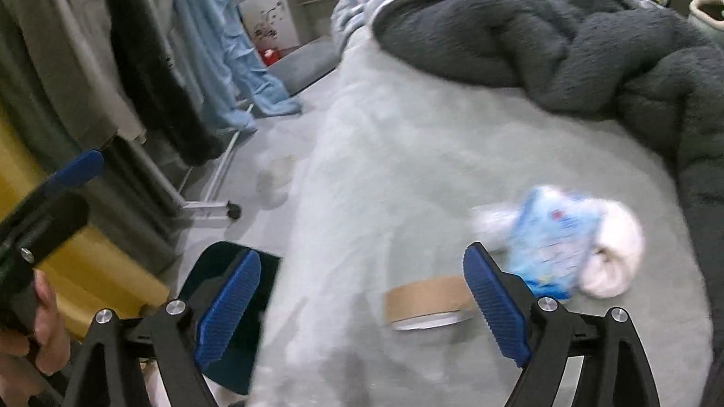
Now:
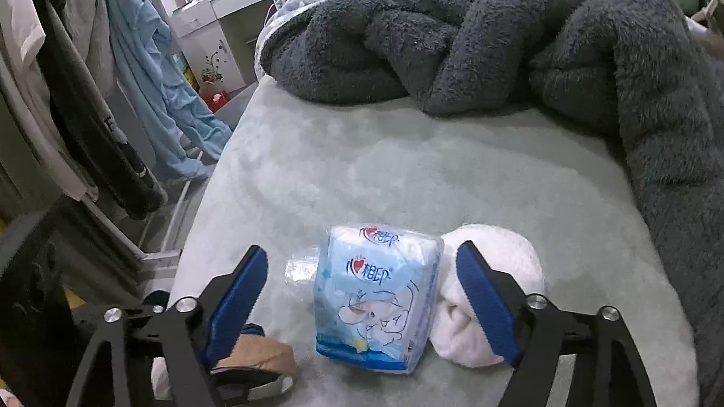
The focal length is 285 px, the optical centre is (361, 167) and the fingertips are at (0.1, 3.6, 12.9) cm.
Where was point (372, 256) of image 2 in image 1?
[565, 210]
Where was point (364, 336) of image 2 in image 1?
[547, 272]
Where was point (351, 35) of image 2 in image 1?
[491, 25]
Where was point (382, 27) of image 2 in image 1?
[522, 27]
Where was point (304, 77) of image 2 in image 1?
[434, 50]
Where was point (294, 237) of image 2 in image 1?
[455, 195]
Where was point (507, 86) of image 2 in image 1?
[605, 99]
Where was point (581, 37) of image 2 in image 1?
[668, 80]
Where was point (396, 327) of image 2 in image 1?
[570, 264]
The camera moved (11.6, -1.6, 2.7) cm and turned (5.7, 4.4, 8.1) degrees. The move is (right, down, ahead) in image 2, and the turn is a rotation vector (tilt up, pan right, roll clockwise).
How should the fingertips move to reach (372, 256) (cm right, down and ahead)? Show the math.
Same point in image 1: (565, 210)
Lens distortion: too large to triangulate
Depth ~ 12.4 cm
Right of the camera = (x - centre x) * depth / focal length = (372 - 361) * 12.4 / 285 = 0.5 cm
Down from the camera = (y - centre y) * depth / focal length = (256 - 167) * 12.4 / 285 = 3.9 cm
From the fingertips = (right, down, depth) - fingertips = (0.5, 3.9, 12.4) - (0.1, 3.6, 12.9) = (0.4, 0.3, -0.5) cm
If I closed now, would that point be between the fingertips? yes
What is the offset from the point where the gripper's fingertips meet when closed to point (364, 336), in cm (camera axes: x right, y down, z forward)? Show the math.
Same point in image 1: (547, 272)
Lens distortion: too large to triangulate
Depth ~ 11.9 cm
Right of the camera ~ 0.1 cm
Down from the camera ~ 8.0 cm
From the fingertips = (right, down, depth) - fingertips = (0.1, 8.0, 11.9) - (0.1, 3.6, 12.9) = (0.0, 4.4, -1.0) cm
If I closed now, would that point be between the fingertips? no
